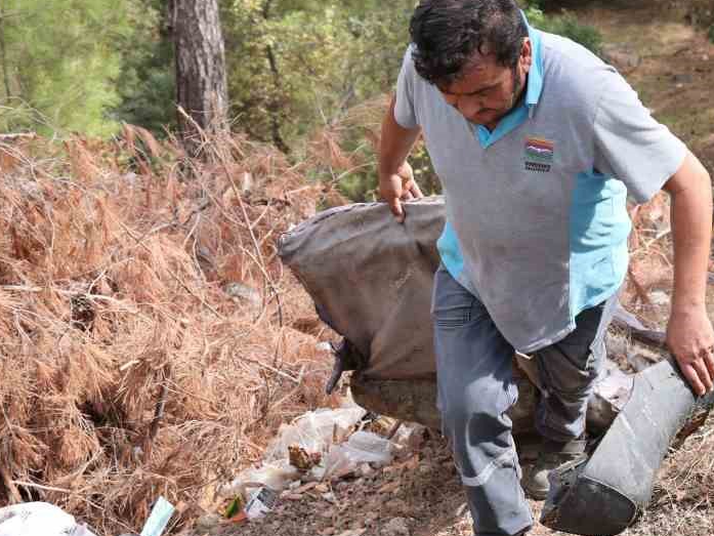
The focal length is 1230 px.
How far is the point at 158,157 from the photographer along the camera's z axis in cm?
577

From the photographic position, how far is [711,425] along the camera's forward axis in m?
3.39

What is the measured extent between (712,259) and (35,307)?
4.21 metres

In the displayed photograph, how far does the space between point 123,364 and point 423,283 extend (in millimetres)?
1480

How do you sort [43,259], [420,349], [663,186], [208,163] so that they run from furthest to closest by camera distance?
[208,163] → [43,259] → [420,349] → [663,186]

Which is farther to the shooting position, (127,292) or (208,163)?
(208,163)

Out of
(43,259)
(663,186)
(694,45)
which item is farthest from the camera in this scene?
(694,45)

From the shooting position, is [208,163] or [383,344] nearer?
[383,344]

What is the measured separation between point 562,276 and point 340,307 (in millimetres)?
871

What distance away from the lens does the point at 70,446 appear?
417 cm

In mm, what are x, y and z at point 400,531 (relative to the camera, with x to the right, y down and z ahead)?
(120, 709, 3353)

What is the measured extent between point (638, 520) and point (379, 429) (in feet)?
3.78

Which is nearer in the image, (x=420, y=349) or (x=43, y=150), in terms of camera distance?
(x=420, y=349)

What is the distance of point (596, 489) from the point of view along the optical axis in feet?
8.65

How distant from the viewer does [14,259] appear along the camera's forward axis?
4545mm

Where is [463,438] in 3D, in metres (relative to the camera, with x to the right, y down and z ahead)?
(0.24, 0.38, 2.78)

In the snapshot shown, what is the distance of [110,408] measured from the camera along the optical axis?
14.3ft

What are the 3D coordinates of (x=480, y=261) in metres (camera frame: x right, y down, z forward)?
(0.27, -0.01, 2.68)

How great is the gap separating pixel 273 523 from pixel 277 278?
6.51 feet

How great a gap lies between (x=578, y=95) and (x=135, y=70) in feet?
31.3

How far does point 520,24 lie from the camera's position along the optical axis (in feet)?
7.82

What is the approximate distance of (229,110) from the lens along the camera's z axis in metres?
11.0

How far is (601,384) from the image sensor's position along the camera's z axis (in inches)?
128
